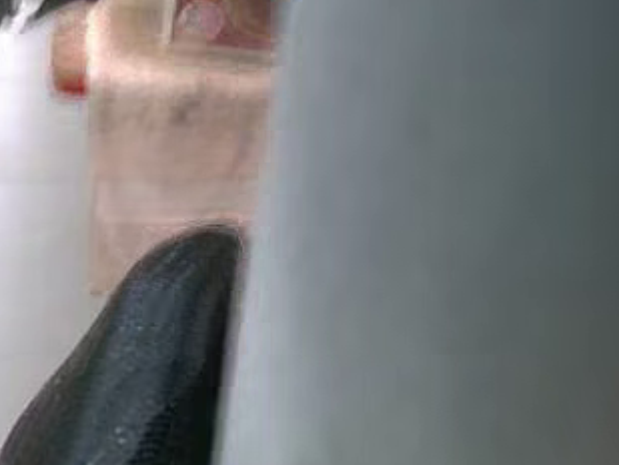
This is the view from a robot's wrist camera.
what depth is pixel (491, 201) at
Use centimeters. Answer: Somewhere near 4.5 centimeters.
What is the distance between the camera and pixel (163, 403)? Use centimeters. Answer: Maybe 6.4 centimeters.
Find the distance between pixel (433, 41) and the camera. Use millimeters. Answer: I'd say 42 millimeters.
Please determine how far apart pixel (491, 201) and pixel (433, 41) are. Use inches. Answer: 0.4 inches or so.
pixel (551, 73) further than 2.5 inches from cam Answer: no
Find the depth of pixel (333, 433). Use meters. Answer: About 0.055 meters.
